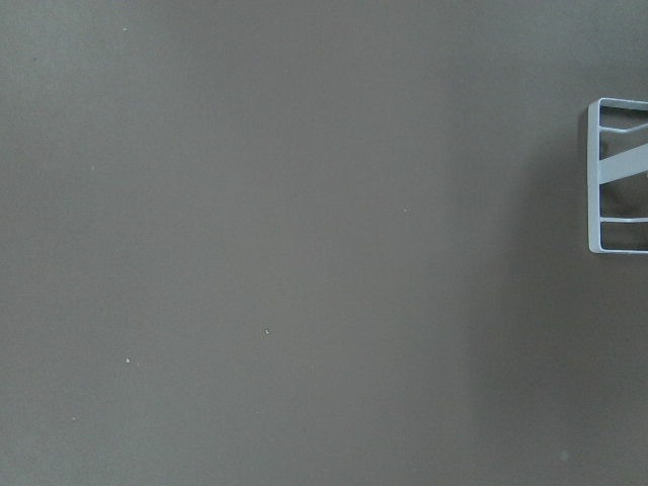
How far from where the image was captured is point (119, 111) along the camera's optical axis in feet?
1.25

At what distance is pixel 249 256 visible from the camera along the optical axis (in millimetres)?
381

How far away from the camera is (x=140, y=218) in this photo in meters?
0.38

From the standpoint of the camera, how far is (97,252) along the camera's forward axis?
1.220 feet

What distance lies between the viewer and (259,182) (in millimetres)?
385

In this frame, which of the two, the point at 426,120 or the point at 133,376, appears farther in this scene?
the point at 426,120

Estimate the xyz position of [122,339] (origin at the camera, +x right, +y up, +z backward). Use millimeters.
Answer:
(-159, -74, -369)

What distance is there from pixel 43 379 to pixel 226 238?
0.18 meters

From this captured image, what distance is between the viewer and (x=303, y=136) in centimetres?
39.0

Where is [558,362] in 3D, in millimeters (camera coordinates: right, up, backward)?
(196, -99, -393)

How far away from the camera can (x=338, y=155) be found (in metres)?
0.39

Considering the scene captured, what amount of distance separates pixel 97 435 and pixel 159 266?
0.453ft

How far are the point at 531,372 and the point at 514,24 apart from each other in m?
0.30

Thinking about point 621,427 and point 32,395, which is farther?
point 621,427

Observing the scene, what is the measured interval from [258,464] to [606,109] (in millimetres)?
420

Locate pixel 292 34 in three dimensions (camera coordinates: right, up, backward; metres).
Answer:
(-0.027, 0.177, -0.395)

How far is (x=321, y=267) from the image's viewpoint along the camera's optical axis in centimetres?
38.4

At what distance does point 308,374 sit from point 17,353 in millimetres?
226

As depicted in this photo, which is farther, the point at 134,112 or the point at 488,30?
the point at 488,30

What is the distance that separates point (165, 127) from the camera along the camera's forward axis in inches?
15.07

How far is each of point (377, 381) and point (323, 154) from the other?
191 millimetres
